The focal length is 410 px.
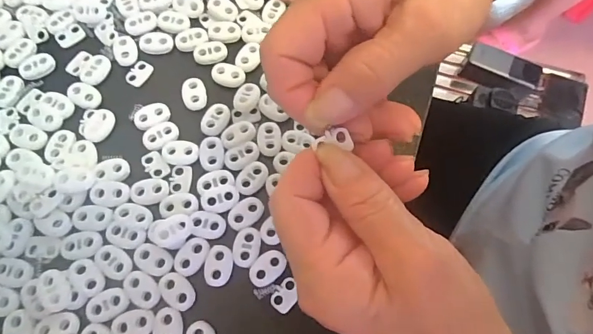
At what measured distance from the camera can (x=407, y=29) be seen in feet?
0.524

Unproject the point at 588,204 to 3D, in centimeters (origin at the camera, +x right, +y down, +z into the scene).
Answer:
(18.0, 2.3, 25.2)

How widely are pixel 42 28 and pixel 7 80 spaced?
45mm

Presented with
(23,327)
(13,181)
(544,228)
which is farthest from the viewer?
(544,228)

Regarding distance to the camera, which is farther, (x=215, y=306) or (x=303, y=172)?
(x=215, y=306)

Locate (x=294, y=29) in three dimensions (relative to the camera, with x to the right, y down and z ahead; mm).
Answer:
(-1, -55, 164)

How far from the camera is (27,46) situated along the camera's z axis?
10.99 inches

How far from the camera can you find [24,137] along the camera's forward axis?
256 millimetres

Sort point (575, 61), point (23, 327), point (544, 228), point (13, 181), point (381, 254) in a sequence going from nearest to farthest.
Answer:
point (381, 254) → point (23, 327) → point (13, 181) → point (544, 228) → point (575, 61)

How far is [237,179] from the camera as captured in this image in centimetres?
24.7

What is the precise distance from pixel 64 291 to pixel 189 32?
179mm

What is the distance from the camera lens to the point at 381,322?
0.497ft

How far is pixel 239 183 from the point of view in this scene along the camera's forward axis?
0.807ft

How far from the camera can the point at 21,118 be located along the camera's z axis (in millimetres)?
262

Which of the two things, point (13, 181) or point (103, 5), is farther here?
point (103, 5)

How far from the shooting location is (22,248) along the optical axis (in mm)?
234

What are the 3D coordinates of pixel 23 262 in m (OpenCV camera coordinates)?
(-0.153, 0.054, 0.230)

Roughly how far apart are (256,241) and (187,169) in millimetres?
64

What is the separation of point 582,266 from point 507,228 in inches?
3.01

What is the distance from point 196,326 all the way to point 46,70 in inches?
7.75

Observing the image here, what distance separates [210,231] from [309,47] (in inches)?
4.87

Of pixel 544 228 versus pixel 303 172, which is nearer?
pixel 303 172

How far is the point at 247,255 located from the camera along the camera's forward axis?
0.765 ft
